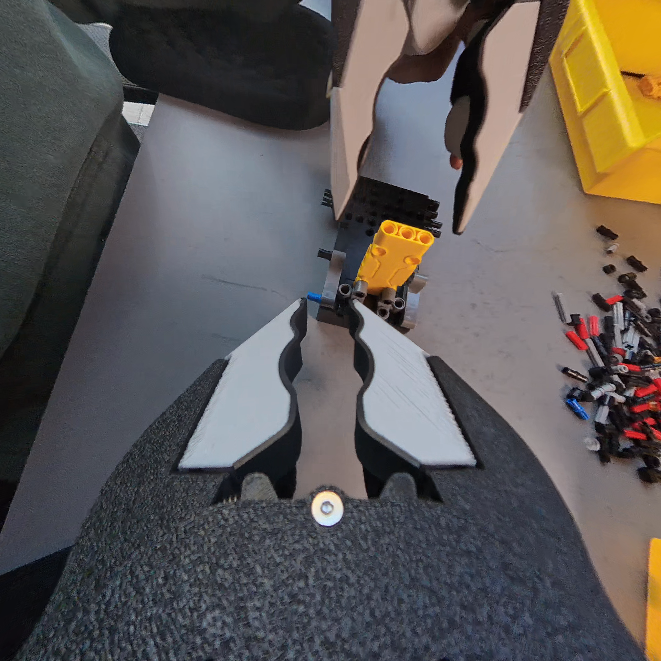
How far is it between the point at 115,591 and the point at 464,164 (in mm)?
216

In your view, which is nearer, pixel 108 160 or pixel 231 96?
pixel 108 160

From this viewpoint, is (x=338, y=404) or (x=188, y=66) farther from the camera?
(x=188, y=66)

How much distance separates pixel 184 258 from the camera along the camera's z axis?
18.5 centimetres

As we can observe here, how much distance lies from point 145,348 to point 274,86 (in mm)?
214

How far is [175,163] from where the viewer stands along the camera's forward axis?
8.01 inches

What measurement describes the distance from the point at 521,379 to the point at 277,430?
0.634 feet

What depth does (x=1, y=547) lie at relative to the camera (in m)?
0.132

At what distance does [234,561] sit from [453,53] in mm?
260

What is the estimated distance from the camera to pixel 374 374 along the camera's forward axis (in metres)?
0.088

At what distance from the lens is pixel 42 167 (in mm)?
133

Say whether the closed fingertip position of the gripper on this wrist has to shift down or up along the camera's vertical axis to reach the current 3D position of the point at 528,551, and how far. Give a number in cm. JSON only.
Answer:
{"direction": "down", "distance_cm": 5.4}

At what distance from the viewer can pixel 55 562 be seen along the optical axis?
0.412ft

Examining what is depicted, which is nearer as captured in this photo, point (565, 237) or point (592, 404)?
point (592, 404)

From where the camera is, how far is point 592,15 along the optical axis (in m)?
0.243

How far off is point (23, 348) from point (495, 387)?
11.14 inches

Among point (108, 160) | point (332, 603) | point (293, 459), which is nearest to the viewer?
point (332, 603)

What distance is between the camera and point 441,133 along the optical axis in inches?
9.86

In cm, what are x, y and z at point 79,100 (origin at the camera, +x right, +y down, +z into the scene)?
(-13.4, -12.4, 14.9)

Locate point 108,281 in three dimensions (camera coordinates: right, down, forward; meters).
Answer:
(-0.139, -0.030, 0.174)

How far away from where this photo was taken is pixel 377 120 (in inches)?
9.61

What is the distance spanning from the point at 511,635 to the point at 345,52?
0.195 metres

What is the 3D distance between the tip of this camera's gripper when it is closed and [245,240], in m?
0.088

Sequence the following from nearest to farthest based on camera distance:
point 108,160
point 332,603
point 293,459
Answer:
point 332,603 → point 293,459 → point 108,160

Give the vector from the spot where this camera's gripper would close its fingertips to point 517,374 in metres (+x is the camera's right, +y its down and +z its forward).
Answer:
(0.132, 0.045, 0.043)

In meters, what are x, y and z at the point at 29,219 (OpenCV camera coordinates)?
(-0.140, -0.052, 0.129)

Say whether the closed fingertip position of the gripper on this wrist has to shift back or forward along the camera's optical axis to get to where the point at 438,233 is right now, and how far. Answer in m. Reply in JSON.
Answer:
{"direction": "forward", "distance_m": 0.042}
